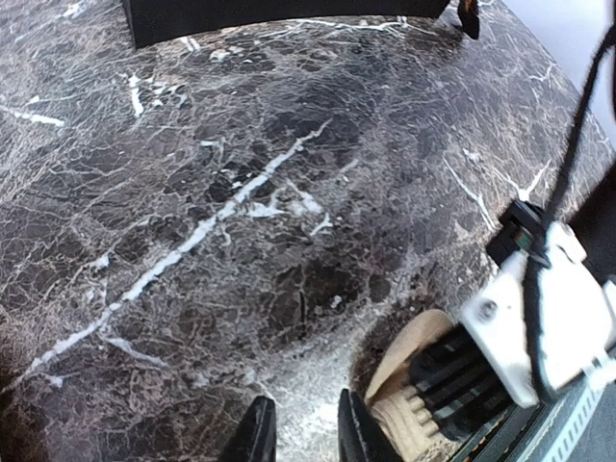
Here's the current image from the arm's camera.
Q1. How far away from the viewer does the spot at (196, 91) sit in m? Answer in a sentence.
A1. It's roughly 0.204 m from the lens.

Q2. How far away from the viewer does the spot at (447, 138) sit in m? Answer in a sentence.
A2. It's roughly 0.253 m from the lens.

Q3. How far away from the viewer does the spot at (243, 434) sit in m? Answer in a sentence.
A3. It's roughly 0.065 m from the lens.

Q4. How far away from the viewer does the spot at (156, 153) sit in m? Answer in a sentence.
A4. It's roughly 0.184 m from the lens.

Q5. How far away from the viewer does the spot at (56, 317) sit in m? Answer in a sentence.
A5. It's roughly 0.140 m from the lens.

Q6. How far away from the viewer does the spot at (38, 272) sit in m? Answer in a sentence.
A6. It's roughly 0.144 m from the lens.

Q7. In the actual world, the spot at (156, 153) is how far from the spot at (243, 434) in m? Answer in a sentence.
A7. It's about 0.168 m.

